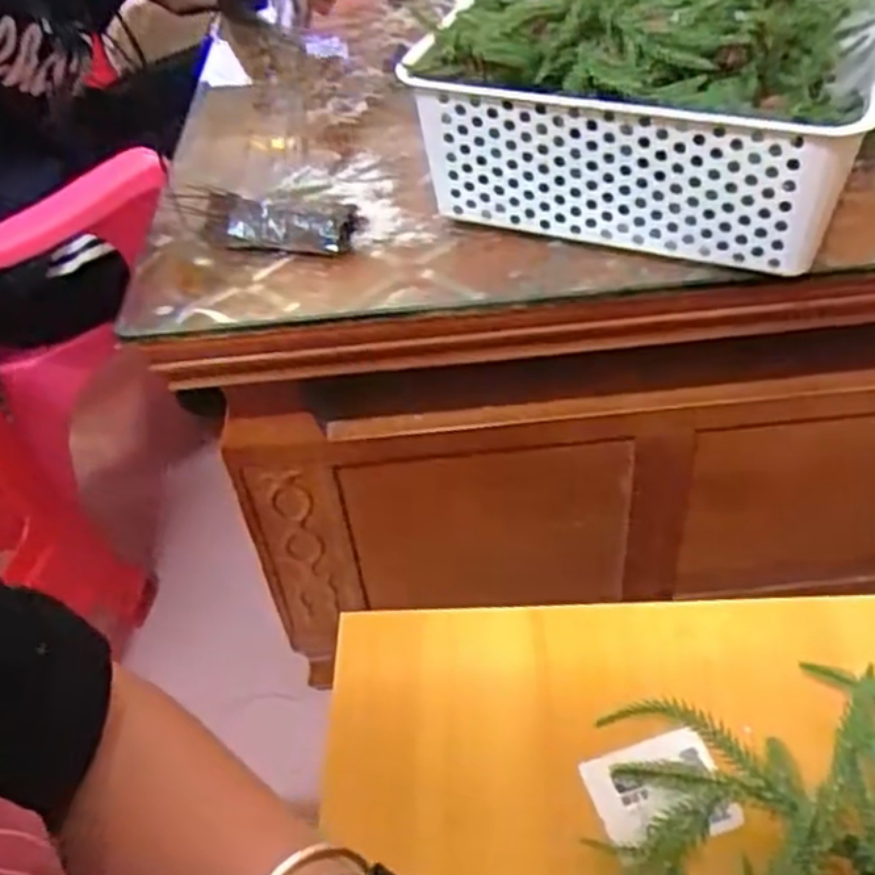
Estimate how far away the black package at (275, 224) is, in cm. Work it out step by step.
Edges: (208, 214), (358, 230)
True span ≈ 11.4 cm
Span in the image = √((358 - 208)² + (230 - 214)²) = 151 px
Focal length ≈ 910 px
Depth = focal length × true span / span in the image = 910 × 11.4 / 151 = 68.7 cm
